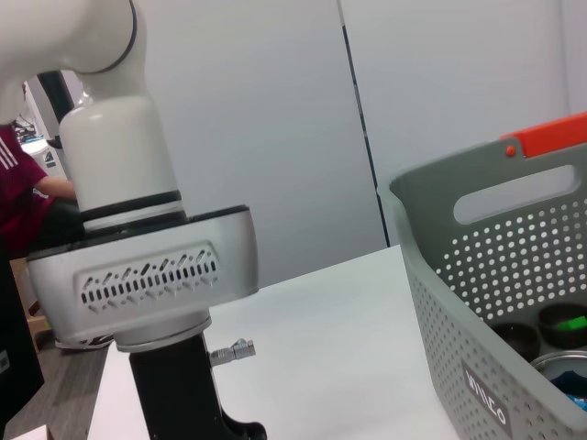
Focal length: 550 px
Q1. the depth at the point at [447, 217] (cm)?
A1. Around 47.2 centimeters.

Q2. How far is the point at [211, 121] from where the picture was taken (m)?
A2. Around 0.774 meters.

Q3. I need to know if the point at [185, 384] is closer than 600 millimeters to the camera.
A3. Yes.

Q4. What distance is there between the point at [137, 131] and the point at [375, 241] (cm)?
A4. Around 58.8 centimeters.

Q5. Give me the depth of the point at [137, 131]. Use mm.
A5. Around 322 millimeters.

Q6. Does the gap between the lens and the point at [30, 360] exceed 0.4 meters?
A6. Yes.

